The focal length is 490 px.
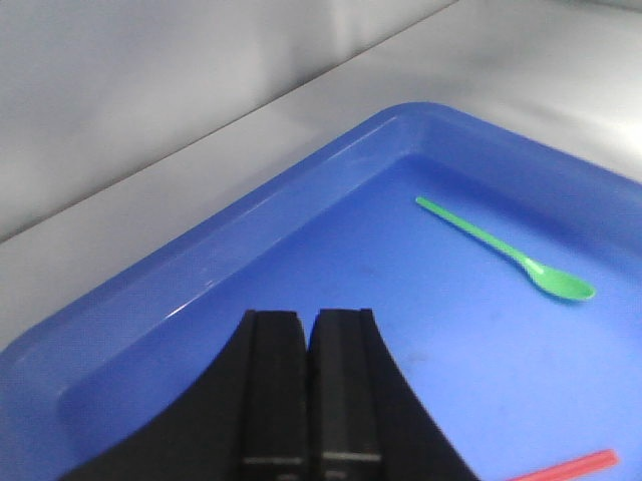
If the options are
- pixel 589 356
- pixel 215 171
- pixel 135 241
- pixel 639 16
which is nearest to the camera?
pixel 589 356

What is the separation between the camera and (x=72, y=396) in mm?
258

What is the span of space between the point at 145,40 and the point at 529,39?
346 millimetres

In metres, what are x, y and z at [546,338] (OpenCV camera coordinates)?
(0.114, 0.058, 0.240)

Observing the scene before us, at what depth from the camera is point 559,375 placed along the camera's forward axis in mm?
226

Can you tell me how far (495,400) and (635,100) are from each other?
0.284 meters

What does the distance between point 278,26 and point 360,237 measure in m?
0.234

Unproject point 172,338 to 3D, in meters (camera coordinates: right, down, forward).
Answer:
(-0.076, 0.067, 0.275)

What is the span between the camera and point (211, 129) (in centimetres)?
44.7

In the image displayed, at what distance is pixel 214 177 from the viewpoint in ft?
1.281

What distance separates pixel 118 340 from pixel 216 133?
0.716 ft

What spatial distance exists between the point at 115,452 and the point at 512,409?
0.199 meters

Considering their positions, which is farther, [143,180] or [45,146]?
[143,180]

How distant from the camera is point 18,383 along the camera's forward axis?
9.59 inches

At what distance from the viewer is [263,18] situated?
430 mm

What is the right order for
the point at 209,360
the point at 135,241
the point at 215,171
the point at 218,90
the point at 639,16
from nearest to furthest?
1. the point at 209,360
2. the point at 135,241
3. the point at 215,171
4. the point at 218,90
5. the point at 639,16

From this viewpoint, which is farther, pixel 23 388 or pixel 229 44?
pixel 229 44

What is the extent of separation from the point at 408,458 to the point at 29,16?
1.184 feet

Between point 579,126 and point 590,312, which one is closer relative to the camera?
point 590,312

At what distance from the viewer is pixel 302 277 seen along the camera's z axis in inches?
11.51

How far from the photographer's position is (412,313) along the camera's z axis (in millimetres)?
263

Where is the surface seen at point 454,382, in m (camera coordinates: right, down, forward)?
(0.068, 0.076, 0.231)

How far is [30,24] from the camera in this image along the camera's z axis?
1.070 ft
